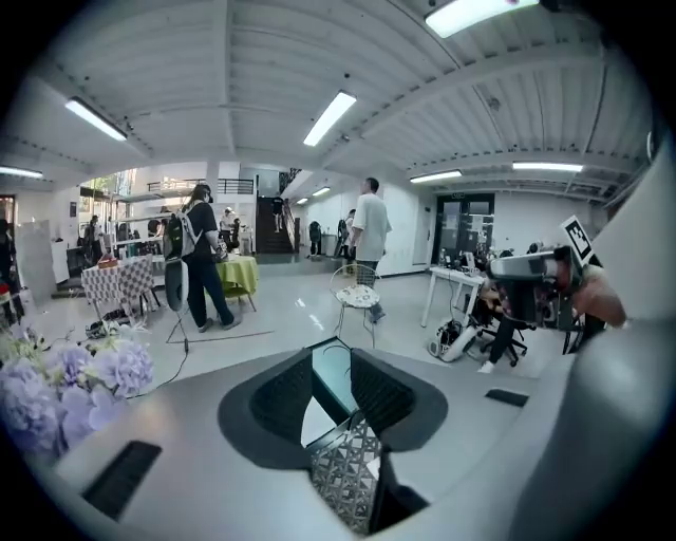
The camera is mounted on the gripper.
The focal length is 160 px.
Question: The spot at (333,167) nearer to the lens than the point seen at (333,371)? Yes or no?
Answer: no

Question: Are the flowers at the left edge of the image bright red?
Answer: No, the flowers at the left edge are pale purple.

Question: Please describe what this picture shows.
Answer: A wide-angle view from a gripper shows a bright indoor hall with several people, tables, chairs and a staircase in the background.

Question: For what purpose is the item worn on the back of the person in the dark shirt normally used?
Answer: Carrying personal belongings

